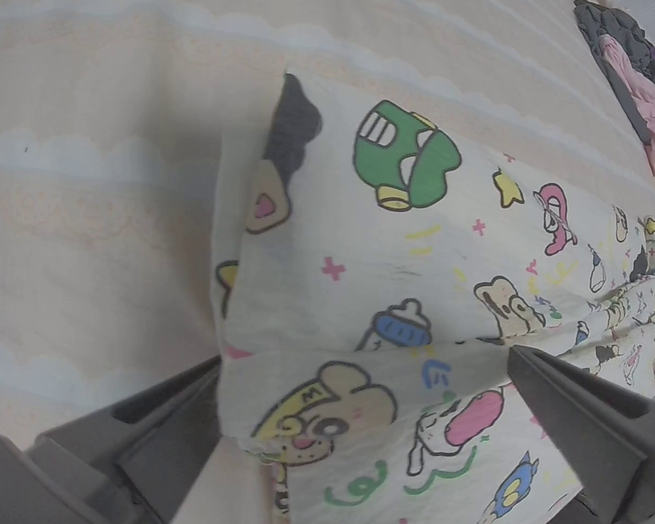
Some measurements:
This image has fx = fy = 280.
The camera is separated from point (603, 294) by 0.148 m.
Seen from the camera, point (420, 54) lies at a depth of 0.126 m.
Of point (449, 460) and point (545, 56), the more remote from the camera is point (545, 56).
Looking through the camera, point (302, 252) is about 0.091 m away.
